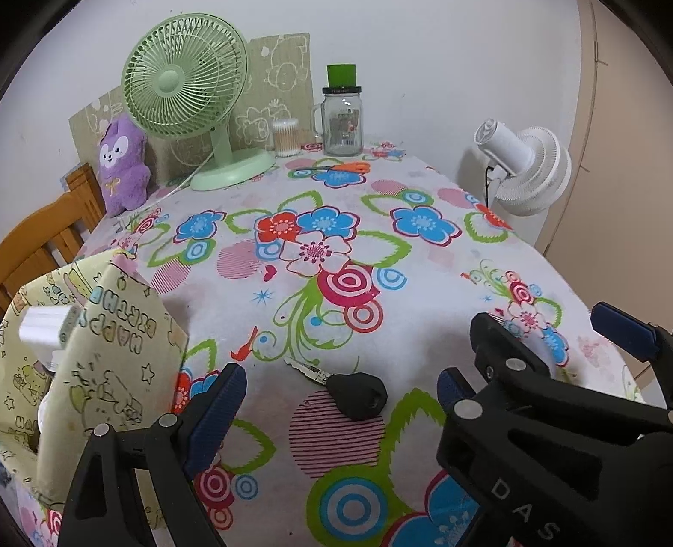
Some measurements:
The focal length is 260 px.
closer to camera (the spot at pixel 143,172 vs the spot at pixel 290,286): spot at pixel 290,286
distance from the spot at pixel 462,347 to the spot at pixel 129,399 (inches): 8.6
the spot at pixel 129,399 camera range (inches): 3.9
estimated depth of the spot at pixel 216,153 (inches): 16.6
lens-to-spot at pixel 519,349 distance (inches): 2.8
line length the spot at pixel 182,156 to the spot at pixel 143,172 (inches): 4.5
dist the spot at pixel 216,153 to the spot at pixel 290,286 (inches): 14.2
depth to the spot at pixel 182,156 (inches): 19.2
